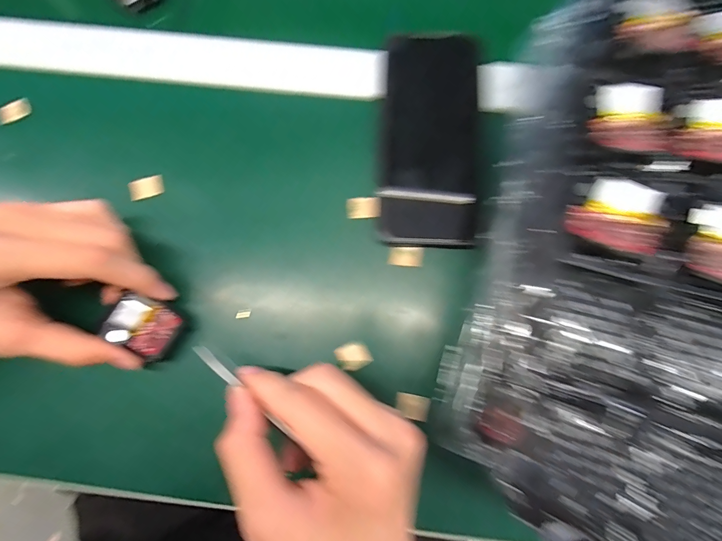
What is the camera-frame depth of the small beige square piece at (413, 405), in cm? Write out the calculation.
Edge pixels: (395, 404), (429, 410)
Real span across the view ≈ 2.3 cm
Span in pixels = √((429 - 395)² + (410 - 404)²) = 35 px
Focal length ≈ 340 px
Distance = focal length · real span / span in pixels = 340 · 2.3 / 35 = 22.3 cm
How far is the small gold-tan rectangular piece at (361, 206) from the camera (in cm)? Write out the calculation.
Edge pixels: (345, 208), (380, 206)
Real span across the view ≈ 2.5 cm
Span in pixels = √((380 - 345)² + (208 - 206)²) = 35 px
Distance = focal length · real span / span in pixels = 340 · 2.5 / 35 = 24.3 cm
